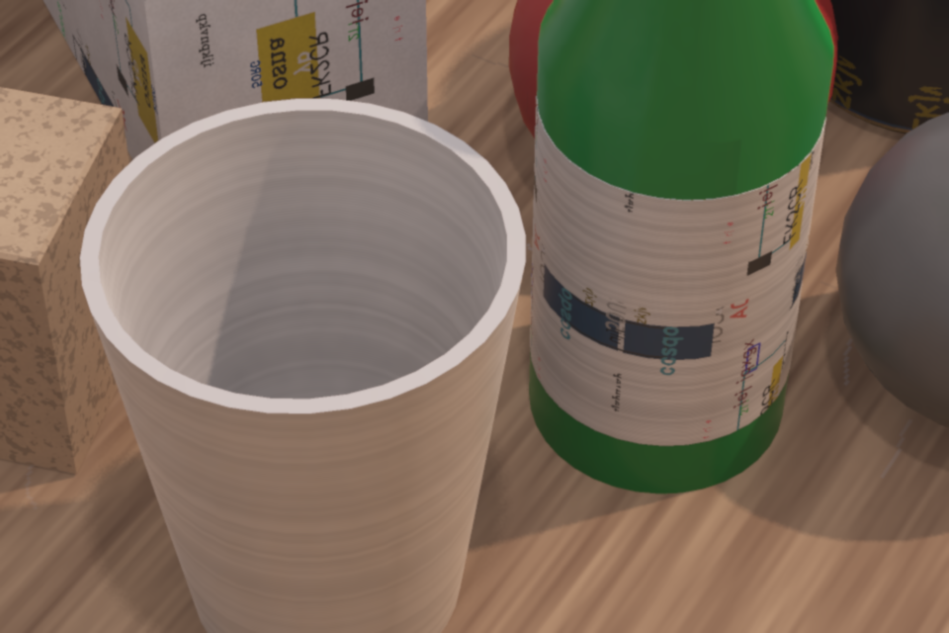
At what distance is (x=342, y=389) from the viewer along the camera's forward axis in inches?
18.31

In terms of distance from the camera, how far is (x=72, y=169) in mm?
456

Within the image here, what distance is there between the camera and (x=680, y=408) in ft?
1.516

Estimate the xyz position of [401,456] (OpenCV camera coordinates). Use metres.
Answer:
(-0.012, 0.023, 0.393)

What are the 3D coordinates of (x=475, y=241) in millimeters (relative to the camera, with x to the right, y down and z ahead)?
(0, -13, 421)

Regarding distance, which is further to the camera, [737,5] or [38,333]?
[38,333]

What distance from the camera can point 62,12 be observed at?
0.568m

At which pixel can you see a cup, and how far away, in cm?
(310, 308), 45.2 cm

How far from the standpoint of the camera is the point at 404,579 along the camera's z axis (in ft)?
1.397

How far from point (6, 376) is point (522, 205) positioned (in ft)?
0.425

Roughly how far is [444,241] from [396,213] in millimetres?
11

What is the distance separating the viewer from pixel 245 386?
459 mm

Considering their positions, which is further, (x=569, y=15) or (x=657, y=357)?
(x=657, y=357)

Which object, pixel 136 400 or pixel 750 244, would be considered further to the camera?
pixel 750 244

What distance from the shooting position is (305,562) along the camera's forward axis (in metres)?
0.412

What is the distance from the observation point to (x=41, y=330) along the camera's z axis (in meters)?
0.453

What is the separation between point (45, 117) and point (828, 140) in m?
0.186

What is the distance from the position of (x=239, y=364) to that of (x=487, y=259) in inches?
2.48
